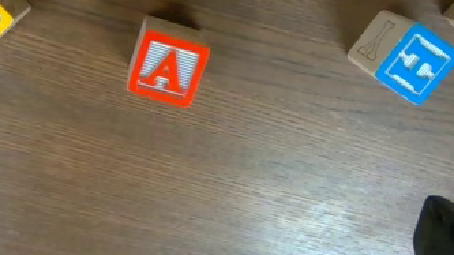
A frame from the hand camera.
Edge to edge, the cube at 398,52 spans 4 centimetres.
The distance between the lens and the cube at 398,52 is 20 centimetres.
